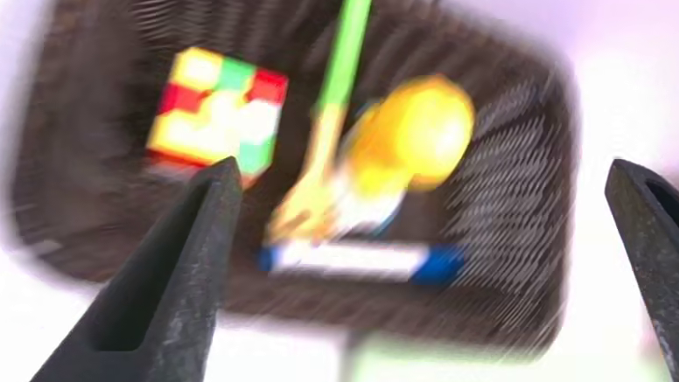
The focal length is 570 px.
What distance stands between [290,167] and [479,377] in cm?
20.3

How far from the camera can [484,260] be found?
0.39 meters

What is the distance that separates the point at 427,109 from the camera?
292 millimetres

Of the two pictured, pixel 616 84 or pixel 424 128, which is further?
pixel 616 84

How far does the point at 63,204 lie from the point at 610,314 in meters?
0.41

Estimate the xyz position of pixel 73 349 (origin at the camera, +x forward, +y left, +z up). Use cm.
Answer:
(7.5, 3.4, -2.0)

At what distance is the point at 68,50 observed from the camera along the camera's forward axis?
0.855 feet

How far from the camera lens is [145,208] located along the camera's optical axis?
13.41 inches

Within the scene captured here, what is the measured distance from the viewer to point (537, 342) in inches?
12.43

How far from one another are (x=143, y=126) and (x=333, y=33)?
131mm

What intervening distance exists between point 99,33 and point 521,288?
0.918 feet

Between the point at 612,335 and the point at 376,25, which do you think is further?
the point at 612,335

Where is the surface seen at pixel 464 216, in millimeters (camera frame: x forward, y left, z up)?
(414, -93, -19)

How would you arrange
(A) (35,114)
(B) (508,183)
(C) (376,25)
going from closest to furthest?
(A) (35,114) < (C) (376,25) < (B) (508,183)

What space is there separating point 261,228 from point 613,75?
10.54 inches

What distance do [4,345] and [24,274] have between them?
39mm

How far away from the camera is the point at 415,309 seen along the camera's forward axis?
29.6 cm

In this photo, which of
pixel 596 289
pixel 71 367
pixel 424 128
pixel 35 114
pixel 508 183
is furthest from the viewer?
pixel 596 289

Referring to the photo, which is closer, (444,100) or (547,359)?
(444,100)

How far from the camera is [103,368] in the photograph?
0.07m

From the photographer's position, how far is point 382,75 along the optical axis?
39.4cm

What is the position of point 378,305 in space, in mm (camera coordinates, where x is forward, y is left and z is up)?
(288, -20, -58)

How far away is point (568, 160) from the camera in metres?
0.35
